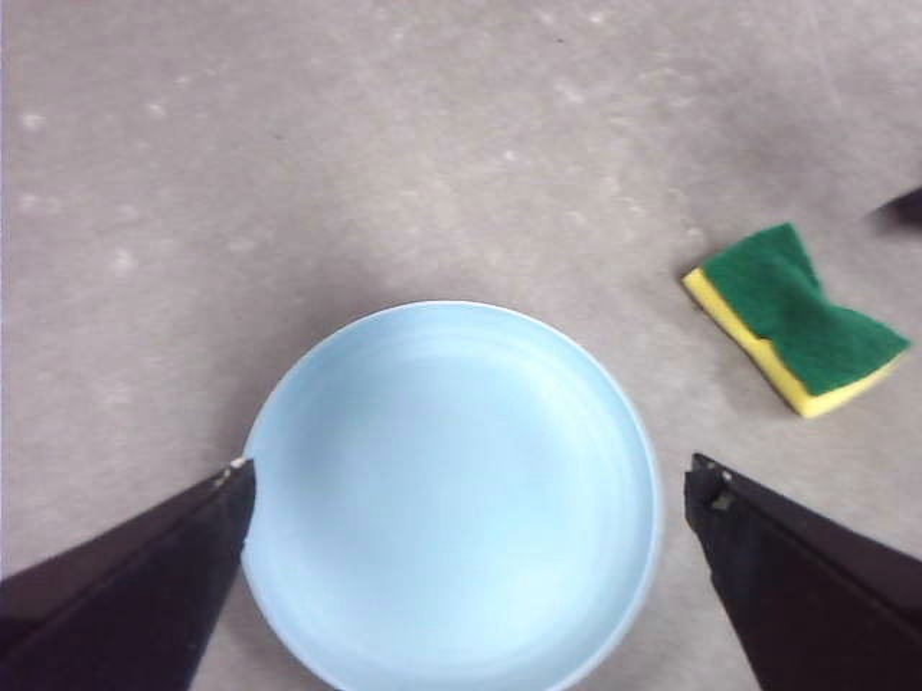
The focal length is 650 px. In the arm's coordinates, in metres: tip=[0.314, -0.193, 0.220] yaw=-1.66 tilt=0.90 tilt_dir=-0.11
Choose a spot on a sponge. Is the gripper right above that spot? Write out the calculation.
Sponge: at (821, 351)
Going straight down, the gripper lands at: (463, 629)
Error right in the image ≈ 0.190 m
Error up in the image ≈ 0.131 m
Image right, in the arm's axes = (cos(yaw), sin(yaw)) = (cos(-1.66), sin(-1.66)) = (-0.089, -0.996)
Image up, in the arm's axes = (-sin(yaw), cos(yaw)) = (0.996, -0.089)
Move = error right × image right + error up × image up = 0.190 × (-0.089, -0.996) + 0.131 × (0.996, -0.089) = (0.114, -0.201) m
Goal = tip + move = (0.314, -0.193) + (0.114, -0.201) = (0.428, -0.394) m
Distance to move = √(0.114² + (-0.201)²) = 0.231 m
Lined up (within 0.02 m)? 0.231 ≥ 0.02, so no
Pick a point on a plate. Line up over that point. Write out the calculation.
Plate: at (455, 524)
Going straight down, the gripper lands at: (463, 629)
Error right in the image ≈ -0.003 m
Error up in the image ≈ 0.049 m
Image right, in the arm's axes = (cos(yaw), sin(yaw)) = (cos(-1.66), sin(-1.66)) = (-0.089, -0.996)
Image up, in the arm's axes = (-sin(yaw), cos(yaw)) = (0.996, -0.089)
Move = error right × image right + error up × image up = -0.003 × (-0.089, -0.996) + 0.049 × (0.996, -0.089) = (0.049, -0.001) m
Goal = tip + move = (0.314, -0.193) + (0.049, -0.001) = (0.363, -0.194) m
Distance to move = √(0.049² + (-0.001)²) = 0.049 m
Already lined up (within 0.02 m)? 0.049 ≥ 0.02, so no
